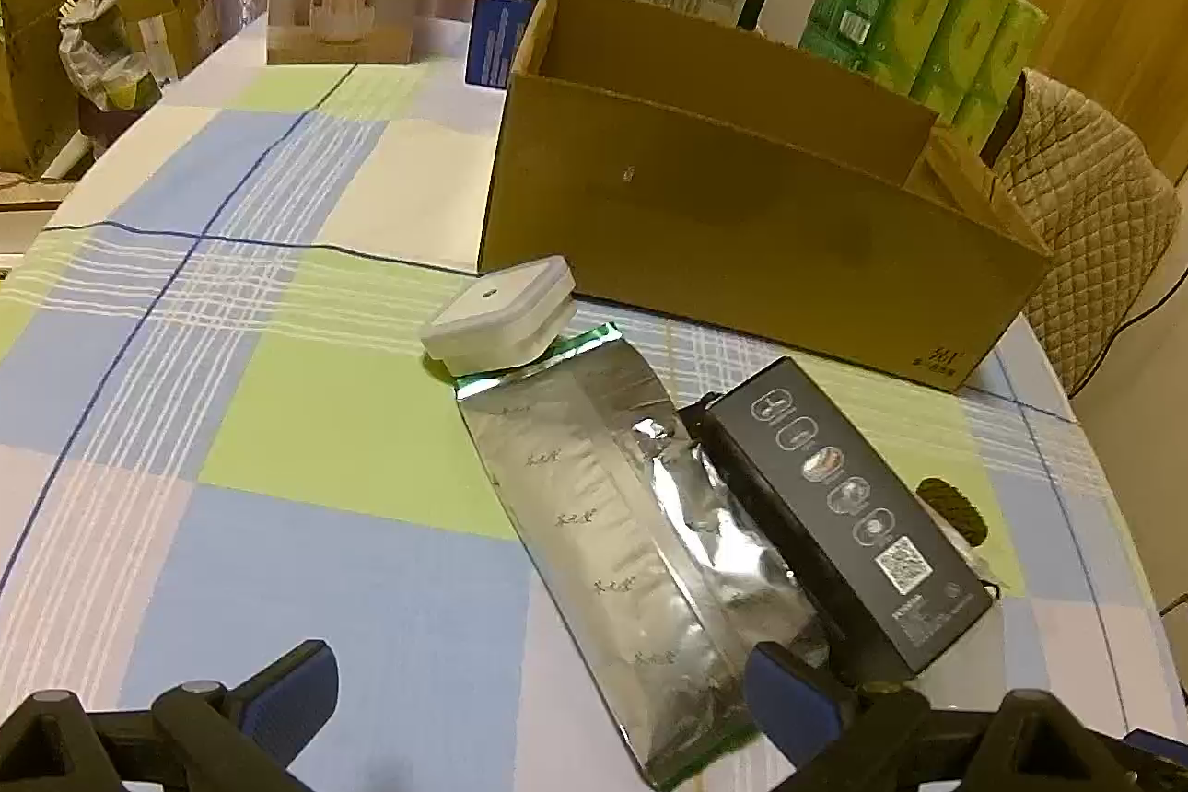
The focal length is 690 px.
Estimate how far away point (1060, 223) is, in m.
0.674
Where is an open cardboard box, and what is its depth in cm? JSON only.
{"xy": [745, 267], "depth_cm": 35.4}
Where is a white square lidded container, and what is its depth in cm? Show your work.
Pixel: (501, 309)
Edge pixels: (421, 342), (573, 301)
Apparent size = √((573 - 421)² + (342 - 301)²) = 157 px
Actual size ≈ 7.4 cm
Distance from the camera = focal length × actual size / apparent size = 690 × 7.4 / 157 = 32.5 cm
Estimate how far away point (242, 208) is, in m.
0.378
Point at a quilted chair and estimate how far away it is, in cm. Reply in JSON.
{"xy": [1087, 222], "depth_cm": 66.9}
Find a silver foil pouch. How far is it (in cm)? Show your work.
Pixel: (615, 544)
Edge pixels: (549, 596), (734, 501)
Apparent size = √((734 - 549)² + (596 - 501)²) = 208 px
Actual size ≈ 7.8 cm
Distance from the camera = focal length × actual size / apparent size = 690 × 7.8 / 208 = 25.9 cm
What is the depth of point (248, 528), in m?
0.260
